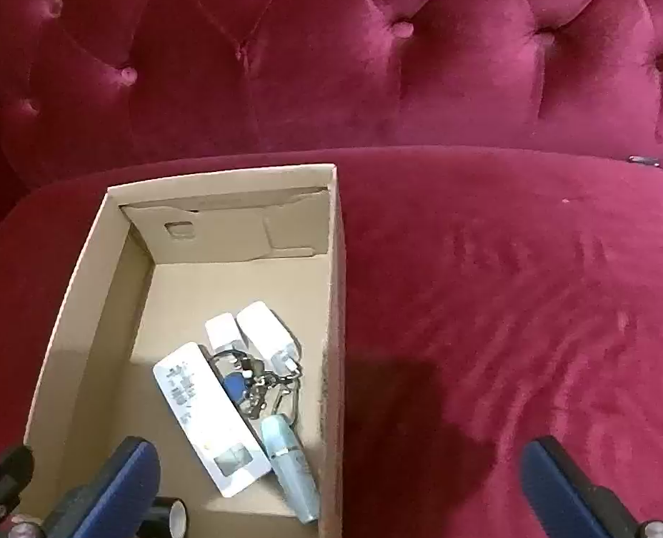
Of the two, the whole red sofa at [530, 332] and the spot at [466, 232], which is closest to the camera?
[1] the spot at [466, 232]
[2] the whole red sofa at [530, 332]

[2]

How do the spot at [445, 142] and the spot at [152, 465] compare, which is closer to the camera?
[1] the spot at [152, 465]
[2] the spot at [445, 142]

[1]

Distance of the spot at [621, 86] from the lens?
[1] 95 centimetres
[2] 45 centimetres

[2]

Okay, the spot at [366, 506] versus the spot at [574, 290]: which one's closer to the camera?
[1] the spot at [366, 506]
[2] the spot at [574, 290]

[1]

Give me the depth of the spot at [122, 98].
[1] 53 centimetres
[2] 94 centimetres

[1]

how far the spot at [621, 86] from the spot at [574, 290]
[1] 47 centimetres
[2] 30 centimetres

[2]

